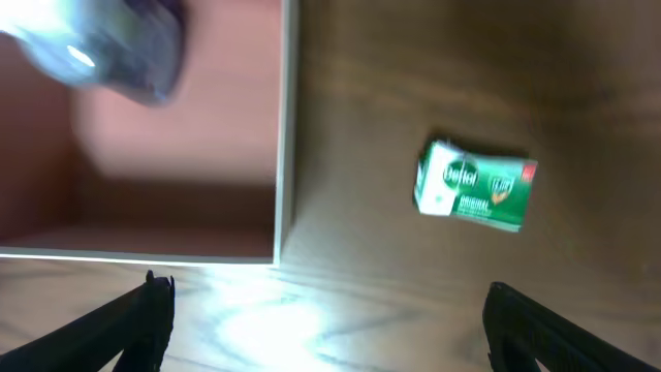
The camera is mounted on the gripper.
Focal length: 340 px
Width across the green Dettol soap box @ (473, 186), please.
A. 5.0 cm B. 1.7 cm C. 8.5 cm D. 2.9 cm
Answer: A
